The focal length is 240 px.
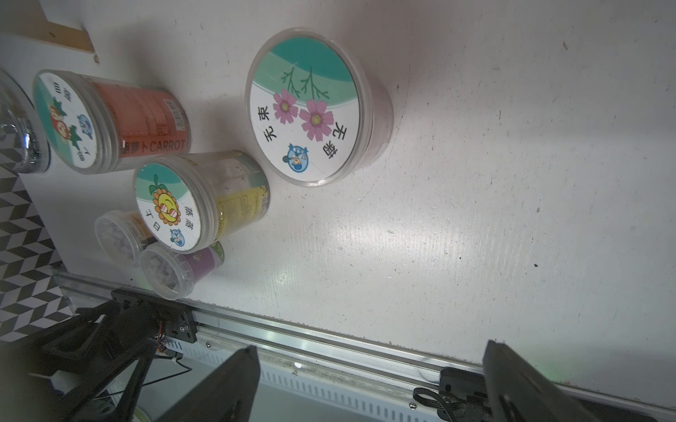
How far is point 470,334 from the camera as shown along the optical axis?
252mm

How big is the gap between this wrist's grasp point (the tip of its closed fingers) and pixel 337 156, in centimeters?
10.0

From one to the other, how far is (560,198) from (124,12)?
455mm

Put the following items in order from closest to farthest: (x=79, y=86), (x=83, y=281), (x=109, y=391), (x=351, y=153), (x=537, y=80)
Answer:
(x=351, y=153) → (x=537, y=80) → (x=79, y=86) → (x=109, y=391) → (x=83, y=281)

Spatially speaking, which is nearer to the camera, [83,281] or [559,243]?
[559,243]

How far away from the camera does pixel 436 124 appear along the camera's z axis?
198 mm

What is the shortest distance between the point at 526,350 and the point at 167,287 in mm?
412

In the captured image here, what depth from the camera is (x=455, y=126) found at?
0.195 m

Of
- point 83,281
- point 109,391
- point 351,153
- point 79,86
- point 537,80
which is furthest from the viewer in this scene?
point 83,281

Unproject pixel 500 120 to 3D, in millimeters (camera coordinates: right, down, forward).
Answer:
(112, -74, 184)

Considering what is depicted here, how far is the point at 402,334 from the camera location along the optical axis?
27.9 cm

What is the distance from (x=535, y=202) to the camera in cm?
19.4

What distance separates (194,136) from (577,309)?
1.403ft

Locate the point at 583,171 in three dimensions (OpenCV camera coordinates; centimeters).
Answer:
(17.1, -3.6, 17.8)

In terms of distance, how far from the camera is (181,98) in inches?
10.42

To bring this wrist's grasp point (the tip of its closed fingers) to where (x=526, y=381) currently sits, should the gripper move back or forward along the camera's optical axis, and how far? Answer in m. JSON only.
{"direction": "back", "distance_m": 0.027}

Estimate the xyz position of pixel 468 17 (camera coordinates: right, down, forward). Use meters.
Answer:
(0.080, -0.138, 0.170)

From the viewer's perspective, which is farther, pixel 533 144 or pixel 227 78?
pixel 227 78

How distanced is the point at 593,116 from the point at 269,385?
506 millimetres

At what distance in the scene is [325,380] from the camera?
0.340 meters

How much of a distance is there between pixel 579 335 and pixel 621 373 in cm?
5.2

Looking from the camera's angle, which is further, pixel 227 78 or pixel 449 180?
pixel 227 78

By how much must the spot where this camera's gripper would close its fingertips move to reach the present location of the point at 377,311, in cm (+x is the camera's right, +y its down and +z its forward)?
(2.4, 4.9, 18.3)

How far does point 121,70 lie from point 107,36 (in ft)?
0.103

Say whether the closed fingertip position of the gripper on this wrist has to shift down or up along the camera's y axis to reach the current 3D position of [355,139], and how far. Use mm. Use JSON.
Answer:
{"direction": "up", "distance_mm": 95}

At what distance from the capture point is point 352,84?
0.129m

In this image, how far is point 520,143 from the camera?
0.185m
